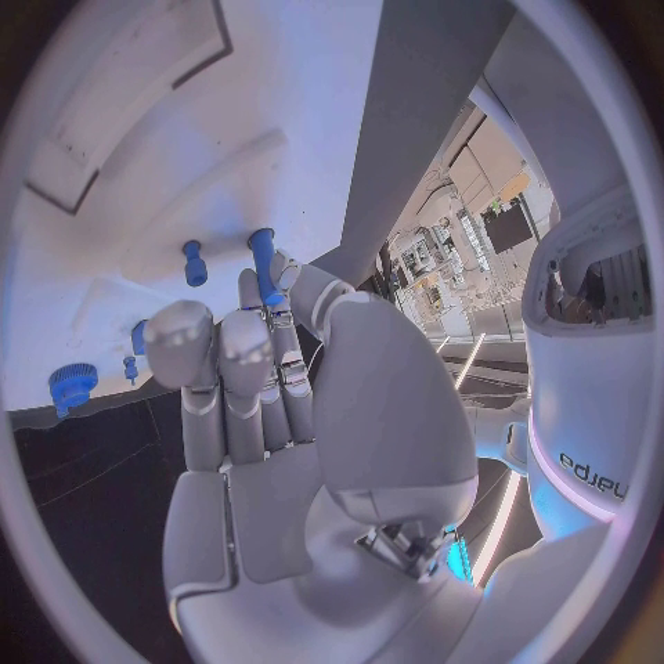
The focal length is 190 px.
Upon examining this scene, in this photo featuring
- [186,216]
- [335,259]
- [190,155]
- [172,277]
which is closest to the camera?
[190,155]

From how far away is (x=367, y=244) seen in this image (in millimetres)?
304

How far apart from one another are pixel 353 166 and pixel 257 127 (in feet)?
0.271

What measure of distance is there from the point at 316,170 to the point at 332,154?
14 mm

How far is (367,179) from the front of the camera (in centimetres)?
14.5

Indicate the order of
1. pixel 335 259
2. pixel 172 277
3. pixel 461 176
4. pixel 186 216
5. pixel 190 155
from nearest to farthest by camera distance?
1. pixel 190 155
2. pixel 186 216
3. pixel 172 277
4. pixel 335 259
5. pixel 461 176

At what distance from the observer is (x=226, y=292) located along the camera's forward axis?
0.169 metres

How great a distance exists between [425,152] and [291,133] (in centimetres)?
15.2

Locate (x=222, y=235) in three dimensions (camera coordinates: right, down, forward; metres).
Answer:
(-0.067, -0.049, 0.105)

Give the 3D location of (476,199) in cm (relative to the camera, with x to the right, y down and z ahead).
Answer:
(162.6, -113.8, 145.0)

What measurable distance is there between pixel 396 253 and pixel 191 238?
3.149 m

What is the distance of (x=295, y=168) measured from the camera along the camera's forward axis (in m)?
0.096

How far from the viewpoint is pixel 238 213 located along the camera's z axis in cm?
9.9

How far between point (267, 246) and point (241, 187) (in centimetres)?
3.9

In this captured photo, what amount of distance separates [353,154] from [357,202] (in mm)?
64

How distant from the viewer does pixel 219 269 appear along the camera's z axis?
5.14 inches

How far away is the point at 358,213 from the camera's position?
19.4cm

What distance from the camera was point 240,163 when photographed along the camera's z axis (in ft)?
0.238

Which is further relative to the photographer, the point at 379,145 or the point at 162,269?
the point at 379,145

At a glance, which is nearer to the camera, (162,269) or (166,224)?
(166,224)

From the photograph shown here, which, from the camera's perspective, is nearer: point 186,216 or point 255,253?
point 186,216

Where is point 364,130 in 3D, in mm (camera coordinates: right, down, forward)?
(25, -105, 94)

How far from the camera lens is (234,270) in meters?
0.146
